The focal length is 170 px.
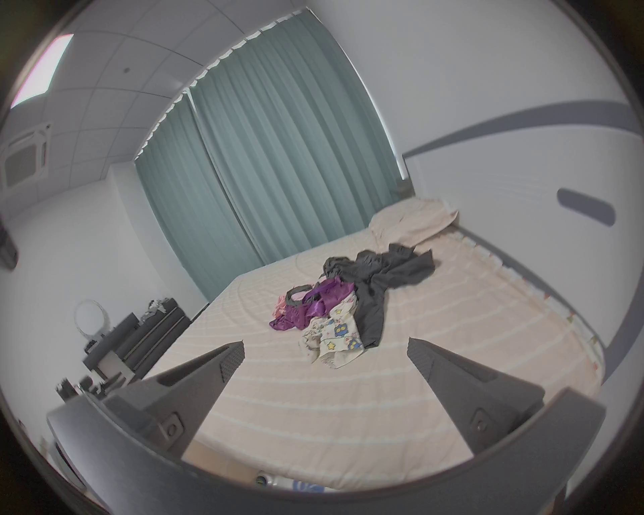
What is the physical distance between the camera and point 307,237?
6.225 ft

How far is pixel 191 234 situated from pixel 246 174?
1.310 meters

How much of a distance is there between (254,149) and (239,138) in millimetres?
233

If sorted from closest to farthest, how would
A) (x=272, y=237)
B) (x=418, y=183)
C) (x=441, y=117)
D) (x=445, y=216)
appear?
(x=441, y=117), (x=445, y=216), (x=418, y=183), (x=272, y=237)

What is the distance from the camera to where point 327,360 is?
0.462m

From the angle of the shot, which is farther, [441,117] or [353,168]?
[353,168]

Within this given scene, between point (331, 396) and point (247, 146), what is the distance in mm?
2087

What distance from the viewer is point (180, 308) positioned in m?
2.192

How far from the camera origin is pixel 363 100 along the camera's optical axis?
4.014 feet

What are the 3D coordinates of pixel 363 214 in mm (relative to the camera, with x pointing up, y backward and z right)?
(445, -1731, 434)

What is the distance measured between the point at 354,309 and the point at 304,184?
4.814ft

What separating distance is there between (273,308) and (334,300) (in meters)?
0.449

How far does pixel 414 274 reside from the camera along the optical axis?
587mm

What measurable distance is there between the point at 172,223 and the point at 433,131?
3186 mm

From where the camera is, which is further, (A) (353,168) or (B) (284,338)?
(A) (353,168)

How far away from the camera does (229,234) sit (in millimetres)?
2055

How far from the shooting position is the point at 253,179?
170.1cm

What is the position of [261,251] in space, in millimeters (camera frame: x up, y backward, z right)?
(81, -2022, -722)

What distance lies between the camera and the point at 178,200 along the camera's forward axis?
1.948 meters

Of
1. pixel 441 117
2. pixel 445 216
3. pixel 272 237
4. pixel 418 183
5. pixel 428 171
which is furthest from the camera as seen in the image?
pixel 272 237

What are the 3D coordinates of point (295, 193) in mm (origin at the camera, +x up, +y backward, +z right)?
(661, -1710, -266)

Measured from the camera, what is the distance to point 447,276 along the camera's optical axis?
52.8 cm

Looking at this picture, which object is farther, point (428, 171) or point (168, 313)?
point (168, 313)
